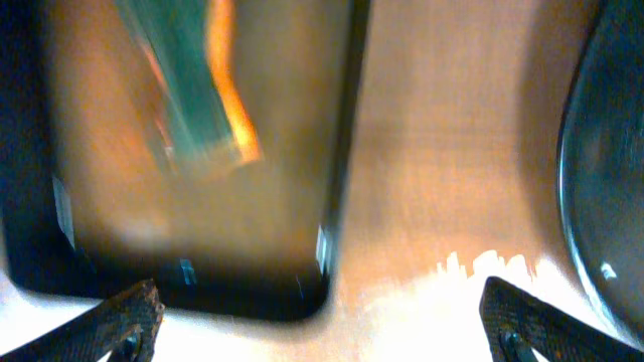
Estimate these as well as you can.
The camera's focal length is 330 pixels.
The point at 220,347 or the point at 97,43, farther from camera?
the point at 220,347
At what distance from the camera does the point at 248,117 appear?
7.7in
how about the point at 339,155, is it farther than 20in from the camera
Write 1 for yes and 0 for no.
0
If you measured straight from the point at 62,237 to the point at 497,224 with a ruler, what would you get?
11.2in
Quick check: how far is the point at 220,347 from the point at 248,117?
6.8in
Estimate depth: the point at 497,224.
8.3in
What's the depth to the point at 50,236?
8.0in
